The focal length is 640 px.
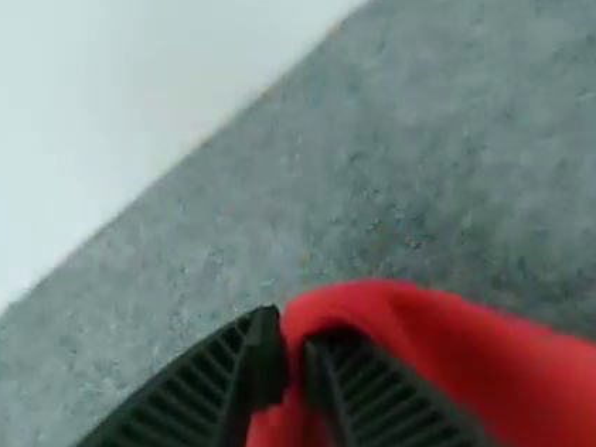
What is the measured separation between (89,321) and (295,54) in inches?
7.05

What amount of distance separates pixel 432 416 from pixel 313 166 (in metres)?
0.244

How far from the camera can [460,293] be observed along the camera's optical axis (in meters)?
0.303

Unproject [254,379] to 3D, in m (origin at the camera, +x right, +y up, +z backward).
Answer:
(-0.008, -0.029, -0.122)

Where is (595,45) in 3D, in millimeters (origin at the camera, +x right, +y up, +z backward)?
(152, 91, -328)

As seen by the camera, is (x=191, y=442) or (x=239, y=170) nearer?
(x=191, y=442)

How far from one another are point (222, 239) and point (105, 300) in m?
0.068

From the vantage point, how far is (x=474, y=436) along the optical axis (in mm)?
93

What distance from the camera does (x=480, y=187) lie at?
1.037 feet

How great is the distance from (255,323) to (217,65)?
0.255 m

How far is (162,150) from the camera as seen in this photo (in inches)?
13.83

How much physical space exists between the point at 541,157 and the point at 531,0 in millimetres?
90

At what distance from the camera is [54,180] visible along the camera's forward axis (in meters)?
0.352

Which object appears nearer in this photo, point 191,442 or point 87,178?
point 191,442

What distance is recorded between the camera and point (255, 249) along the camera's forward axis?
32.7 cm

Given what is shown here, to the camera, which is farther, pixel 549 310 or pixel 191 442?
pixel 549 310

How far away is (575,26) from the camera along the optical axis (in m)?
0.333

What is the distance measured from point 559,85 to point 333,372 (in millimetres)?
263

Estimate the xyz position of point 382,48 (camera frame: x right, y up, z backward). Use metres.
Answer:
(0.046, 0.095, -0.348)

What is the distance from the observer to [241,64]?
0.359m

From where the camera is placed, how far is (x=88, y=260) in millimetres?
342
